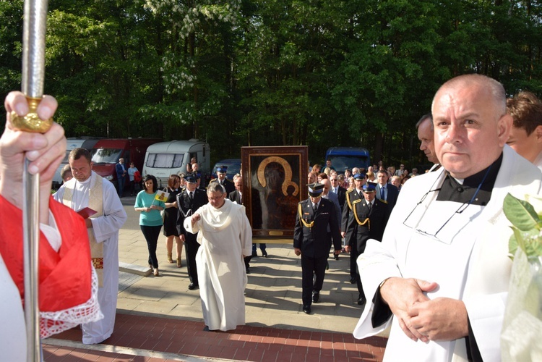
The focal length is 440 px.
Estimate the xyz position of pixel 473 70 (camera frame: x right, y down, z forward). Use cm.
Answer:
(1150, -625, 2523)

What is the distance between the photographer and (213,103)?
71.4 ft

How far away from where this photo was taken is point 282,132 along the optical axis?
22.8 meters

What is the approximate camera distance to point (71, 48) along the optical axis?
22609 mm

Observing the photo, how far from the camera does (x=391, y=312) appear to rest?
2057 millimetres

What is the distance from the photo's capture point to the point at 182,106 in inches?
845

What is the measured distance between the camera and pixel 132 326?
5.75 m

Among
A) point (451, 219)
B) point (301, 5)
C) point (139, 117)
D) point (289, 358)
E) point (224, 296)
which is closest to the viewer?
point (451, 219)

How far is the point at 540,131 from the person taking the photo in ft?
8.87

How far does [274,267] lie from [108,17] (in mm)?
19079

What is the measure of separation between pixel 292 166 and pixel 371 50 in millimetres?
14785

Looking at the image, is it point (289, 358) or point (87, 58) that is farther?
point (87, 58)

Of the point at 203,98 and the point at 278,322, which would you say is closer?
the point at 278,322

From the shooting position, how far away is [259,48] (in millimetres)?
20719

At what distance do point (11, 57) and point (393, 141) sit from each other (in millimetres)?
25941

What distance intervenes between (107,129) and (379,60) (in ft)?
60.7

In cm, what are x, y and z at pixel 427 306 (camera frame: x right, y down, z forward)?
(58, 46, 164)

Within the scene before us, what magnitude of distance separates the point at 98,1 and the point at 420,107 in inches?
686

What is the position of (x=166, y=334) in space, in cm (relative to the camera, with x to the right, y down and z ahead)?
(-130, 190, 552)

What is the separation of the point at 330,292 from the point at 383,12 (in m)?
16.8

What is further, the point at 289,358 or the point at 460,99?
the point at 289,358

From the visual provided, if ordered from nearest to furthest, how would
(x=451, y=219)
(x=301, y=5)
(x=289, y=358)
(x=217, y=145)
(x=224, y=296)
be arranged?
(x=451, y=219), (x=289, y=358), (x=224, y=296), (x=301, y=5), (x=217, y=145)

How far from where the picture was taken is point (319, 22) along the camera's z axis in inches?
796
